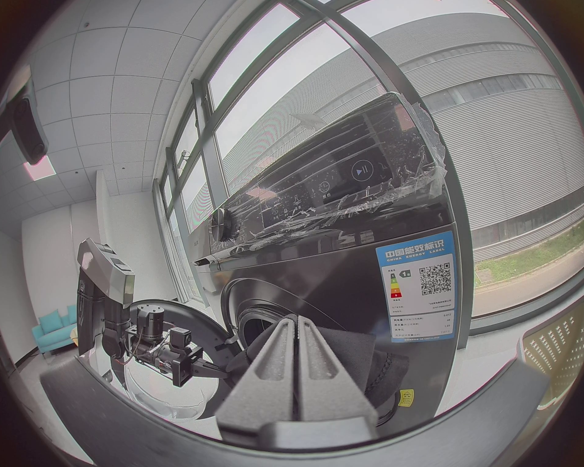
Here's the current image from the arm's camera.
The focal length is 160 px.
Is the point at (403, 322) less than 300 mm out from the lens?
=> yes
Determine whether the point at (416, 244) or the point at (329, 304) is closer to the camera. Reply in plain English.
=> In this photo, of the point at (416, 244) and the point at (329, 304), the one closer to the camera is the point at (416, 244).
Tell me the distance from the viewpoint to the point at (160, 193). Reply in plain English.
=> The point at (160, 193) is at a depth of 2970 mm.
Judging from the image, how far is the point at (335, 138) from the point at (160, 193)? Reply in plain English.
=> The distance of the point at (335, 138) from the point at (160, 193) is about 4269 mm.
